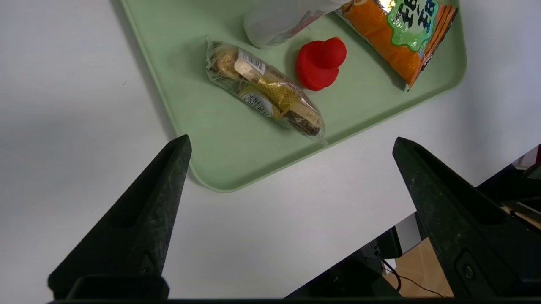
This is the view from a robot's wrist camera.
(1) Which is farther out, the spot at <322, 87> or the spot at <206, 61>?
(A) the spot at <322, 87> (B) the spot at <206, 61>
Solution: (A)
(2) Which is farther out, the spot at <128, 54> or the spot at <228, 169>?
(A) the spot at <128, 54> (B) the spot at <228, 169>
Solution: (B)
(3) How far from the camera would you say the spot at <57, 222> is?
(A) 0.430 meters (B) 0.210 meters
Solution: (B)
(4) What distance separates the spot at <184, 11> from the camera?
(A) 0.128 meters (B) 0.071 meters (C) 0.231 meters
Solution: (C)
(5) What distance is the bar @ <264, 95> from the camera at?
(A) 0.113 meters (B) 0.231 meters (C) 0.475 meters (D) 0.977 meters
Solution: (B)
(6) How far back from the lens is the spot at <59, 123>?
(A) 0.095 meters (B) 0.205 meters
Solution: (B)
